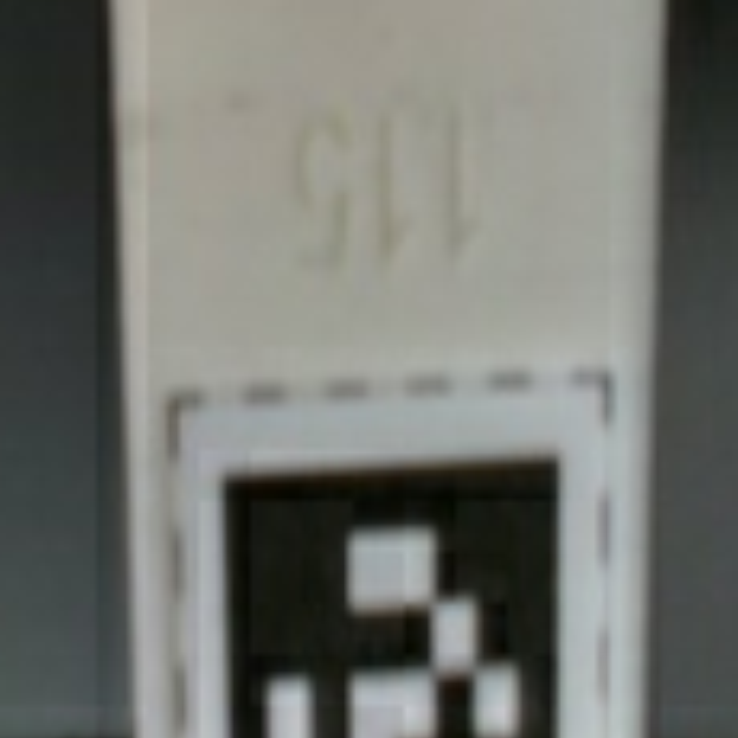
Prompt: How much distance separates the camera from the spot at pixel (16, 240)? Give it in cm.
Response: 11.4cm

Prompt: How far into the scene is the spot at pixel (41, 657), counting from the camera? Give it in cm.
Response: 12.7cm

Prompt: What's the depth of the spot at pixel (80, 670) in this frame? Give it in cm.
Response: 12.8cm

Prompt: Depth reading at the spot at pixel (41, 22)? Give it in cm.
Response: 10.9cm

Prompt: How far does the spot at pixel (80, 664) lie from the point of view of this shot? Give it in cm.
Response: 12.8cm

Prompt: Please report the distance between the lens and the spot at pixel (9, 67). Give it in cm.
Response: 11.0cm

